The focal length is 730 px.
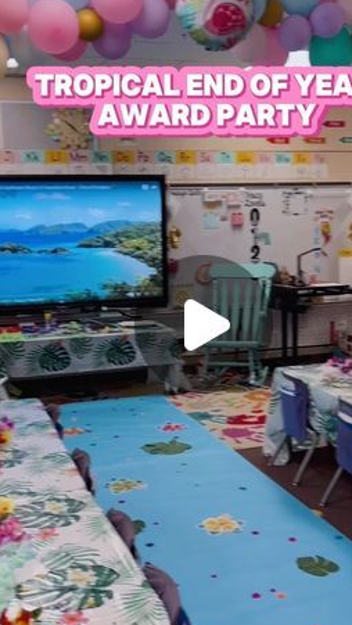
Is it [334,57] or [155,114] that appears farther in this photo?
[155,114]

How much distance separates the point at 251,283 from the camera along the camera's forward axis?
676 cm

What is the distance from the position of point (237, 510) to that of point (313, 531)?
1.46 feet

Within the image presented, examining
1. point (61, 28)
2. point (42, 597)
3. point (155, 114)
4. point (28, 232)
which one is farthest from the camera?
point (28, 232)

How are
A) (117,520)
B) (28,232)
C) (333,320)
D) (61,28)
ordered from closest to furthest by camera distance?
(117,520), (61,28), (28,232), (333,320)

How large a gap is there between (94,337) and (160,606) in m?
4.29

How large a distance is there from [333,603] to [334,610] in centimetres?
5

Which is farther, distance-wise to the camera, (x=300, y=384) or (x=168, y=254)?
(x=168, y=254)

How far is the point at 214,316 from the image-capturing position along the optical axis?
678 cm

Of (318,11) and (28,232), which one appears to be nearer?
(318,11)

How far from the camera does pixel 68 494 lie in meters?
2.50

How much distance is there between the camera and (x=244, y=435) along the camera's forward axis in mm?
5038

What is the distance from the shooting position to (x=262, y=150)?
710 centimetres

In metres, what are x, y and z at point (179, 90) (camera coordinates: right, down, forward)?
(0.03, -1.60, 5.26)

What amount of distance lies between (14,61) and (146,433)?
2.65 m

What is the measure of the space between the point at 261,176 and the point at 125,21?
11.4 ft

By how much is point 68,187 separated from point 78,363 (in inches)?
62.0

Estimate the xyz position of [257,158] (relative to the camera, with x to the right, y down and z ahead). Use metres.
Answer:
(0.79, -1.50, 7.09)

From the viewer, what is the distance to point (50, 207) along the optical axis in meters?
6.34

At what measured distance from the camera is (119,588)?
184 cm

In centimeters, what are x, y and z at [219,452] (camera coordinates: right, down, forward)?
(28, 91, 467)

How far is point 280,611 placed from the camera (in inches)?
109

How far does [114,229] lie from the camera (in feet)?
21.3
